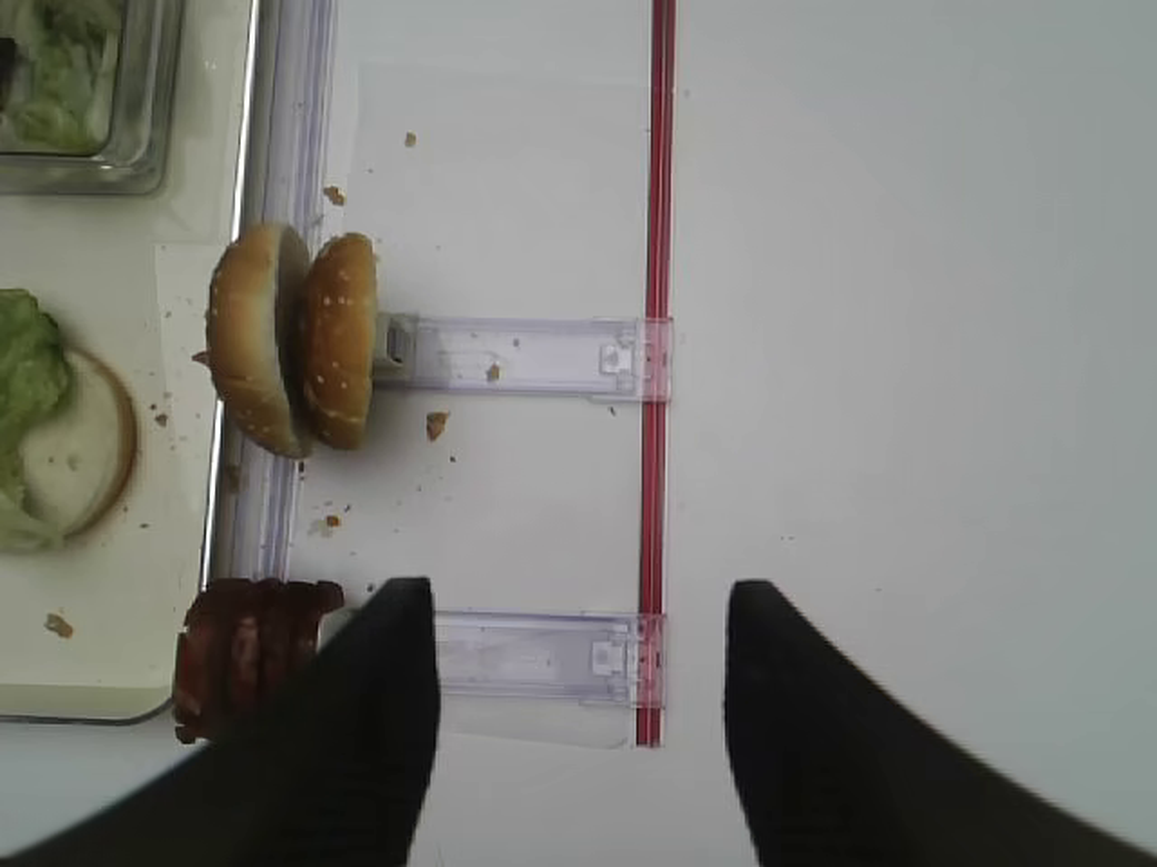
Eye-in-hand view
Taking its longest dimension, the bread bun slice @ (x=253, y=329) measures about 8.1 cm.
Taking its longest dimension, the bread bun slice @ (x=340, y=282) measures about 8.0 cm.
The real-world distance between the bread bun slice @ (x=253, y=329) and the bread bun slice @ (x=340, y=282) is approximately 3.4 cm.
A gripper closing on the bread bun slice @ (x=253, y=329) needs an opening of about 3.1 cm.
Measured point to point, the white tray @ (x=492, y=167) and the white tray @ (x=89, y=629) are 27.0 cm apart.
